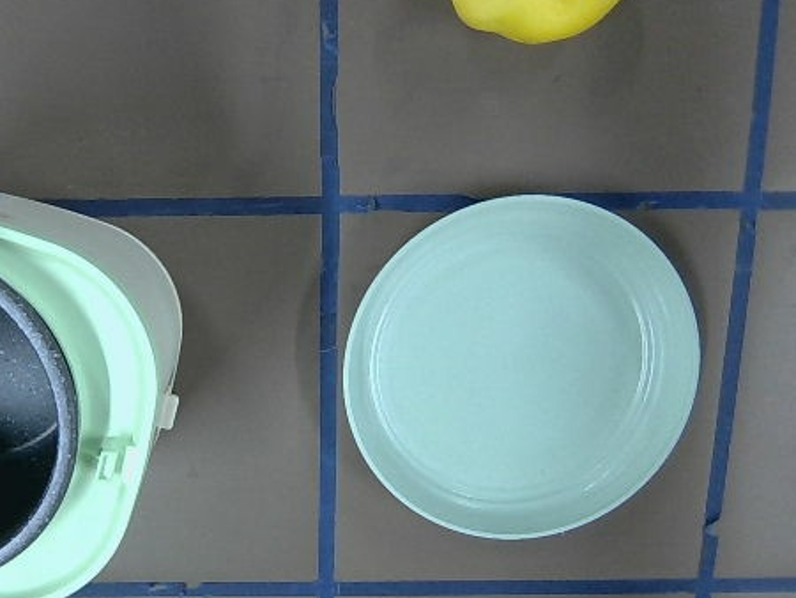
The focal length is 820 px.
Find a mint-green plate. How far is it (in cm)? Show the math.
Pixel: (522, 363)
Edge pixels: (345, 366), (697, 366)
Size in pixels = 697 − 345 = 352 px
True size ≈ 20.3 cm
Distance from the camera = focal length × true size ÷ size in pixels = 820 × 20.3 ÷ 352 = 47.3 cm
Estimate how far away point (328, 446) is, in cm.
50.1
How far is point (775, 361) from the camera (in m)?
0.49
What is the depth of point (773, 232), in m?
0.47
